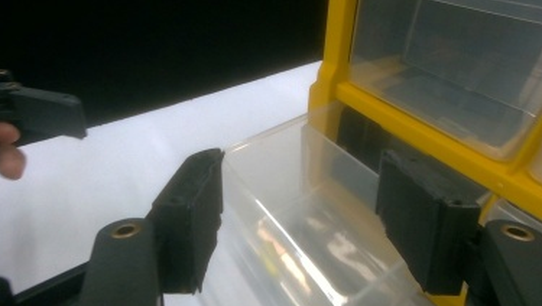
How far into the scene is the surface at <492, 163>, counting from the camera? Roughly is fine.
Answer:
approximately 16 centimeters
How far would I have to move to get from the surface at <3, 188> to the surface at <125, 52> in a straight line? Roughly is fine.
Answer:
approximately 19 centimeters
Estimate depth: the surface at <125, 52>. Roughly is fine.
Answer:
approximately 38 centimeters
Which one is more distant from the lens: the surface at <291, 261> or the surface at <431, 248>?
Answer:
the surface at <291, 261>
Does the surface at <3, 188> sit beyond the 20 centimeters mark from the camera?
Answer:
yes
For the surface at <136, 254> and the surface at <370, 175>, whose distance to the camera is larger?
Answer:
the surface at <370, 175>
